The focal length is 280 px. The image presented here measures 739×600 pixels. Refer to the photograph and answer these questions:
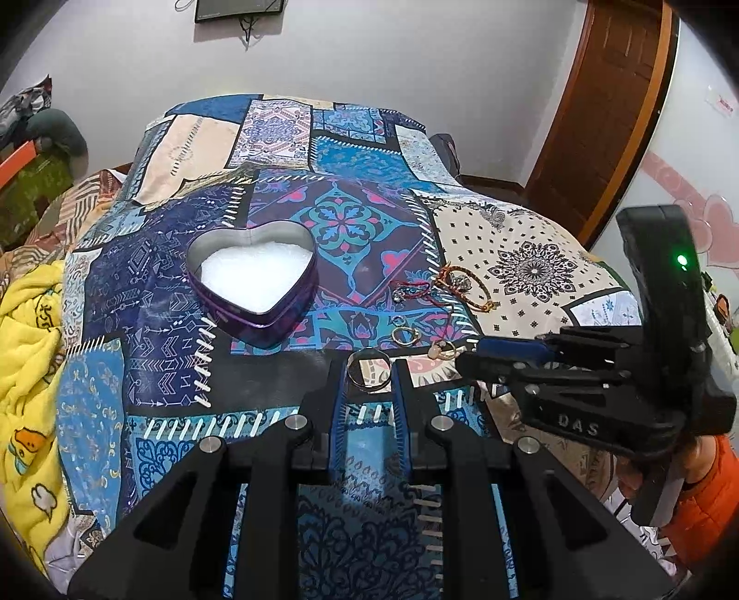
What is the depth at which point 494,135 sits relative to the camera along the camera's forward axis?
1595 mm

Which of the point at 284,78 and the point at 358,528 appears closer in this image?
the point at 358,528

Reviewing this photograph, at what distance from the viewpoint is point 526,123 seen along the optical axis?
154.9 centimetres

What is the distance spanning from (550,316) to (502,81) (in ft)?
6.077

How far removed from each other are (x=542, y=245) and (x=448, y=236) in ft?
0.412

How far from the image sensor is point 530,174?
184.5 centimetres

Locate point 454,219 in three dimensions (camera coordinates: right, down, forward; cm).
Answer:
(10.1, -9.4, 32.2)

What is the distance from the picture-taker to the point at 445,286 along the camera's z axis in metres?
0.269

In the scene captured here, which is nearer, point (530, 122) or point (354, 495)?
point (354, 495)

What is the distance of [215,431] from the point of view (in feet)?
0.436

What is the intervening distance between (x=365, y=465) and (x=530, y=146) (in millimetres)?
2387

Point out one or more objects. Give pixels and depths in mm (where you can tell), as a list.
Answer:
- wooden door (605, 106)
- bed (194, 369): 153 mm
- yellow blanket (27, 333)

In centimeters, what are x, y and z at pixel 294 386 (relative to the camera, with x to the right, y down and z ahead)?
(-4.6, 5.3, 16.0)

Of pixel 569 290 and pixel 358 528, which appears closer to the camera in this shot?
pixel 358 528

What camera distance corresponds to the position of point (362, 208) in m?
0.285

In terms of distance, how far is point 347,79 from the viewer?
1.114m

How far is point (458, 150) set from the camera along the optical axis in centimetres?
163.9

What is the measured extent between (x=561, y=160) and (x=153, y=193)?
2.224 m
